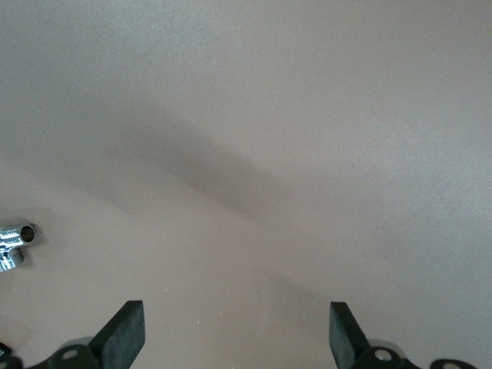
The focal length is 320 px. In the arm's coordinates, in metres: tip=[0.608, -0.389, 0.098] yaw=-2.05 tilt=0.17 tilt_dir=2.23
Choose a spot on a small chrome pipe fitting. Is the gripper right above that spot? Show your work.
Small chrome pipe fitting: at (11, 245)
Spot straight below the gripper: (253, 244)
Gap right in the image ≈ -0.201 m
Gap up in the image ≈ 0.004 m
Image right, in the arm's axes = (cos(yaw), sin(yaw)) = (cos(-2.05), sin(-2.05)) = (-0.461, -0.887)
Image up, in the arm's axes = (-sin(yaw), cos(yaw)) = (0.887, -0.461)
Move = gap right · image right + gap up · image up = -0.201 · (-0.461, -0.887) + 0.004 · (0.887, -0.461) = (0.096, 0.176) m
New position = tip + move = (0.608, -0.389) + (0.096, 0.176) = (0.704, -0.213) m
Length of the move = √(0.096² + 0.176²) = 0.200 m
Lined up (within 0.02 m)? 0.200 ≥ 0.02, so no
